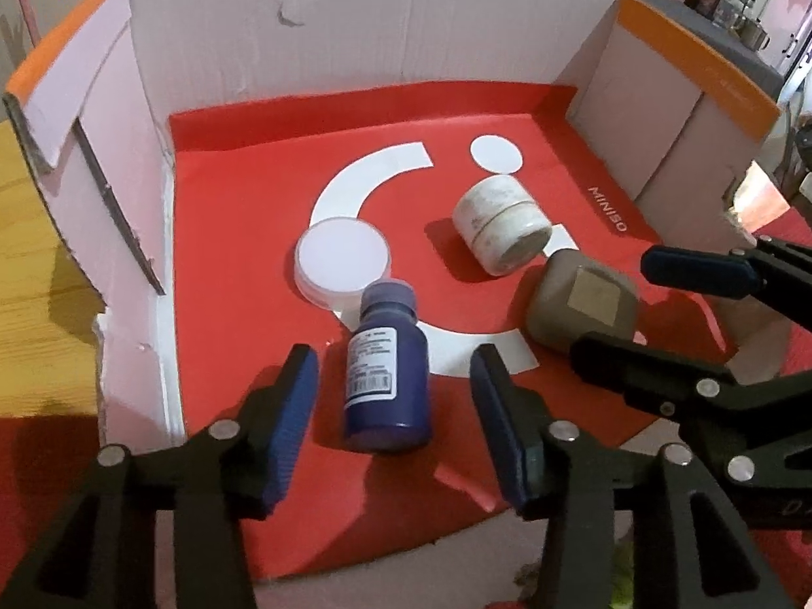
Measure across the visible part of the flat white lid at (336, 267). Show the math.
Real span ≈ 4.0 cm
Edge pixels: (313, 303), (367, 222)
Span in pixels = √((367 - 313)² + (303 - 222)²) = 97 px
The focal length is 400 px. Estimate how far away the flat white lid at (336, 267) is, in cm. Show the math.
Distance = focal length × real span / span in pixels = 400 × 4.0 / 97 = 16.5 cm
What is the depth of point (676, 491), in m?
0.05
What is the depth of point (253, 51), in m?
0.17
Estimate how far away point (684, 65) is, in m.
0.16
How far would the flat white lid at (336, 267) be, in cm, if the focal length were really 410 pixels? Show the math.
Distance = focal length × real span / span in pixels = 410 × 4.0 / 97 = 16.9 cm
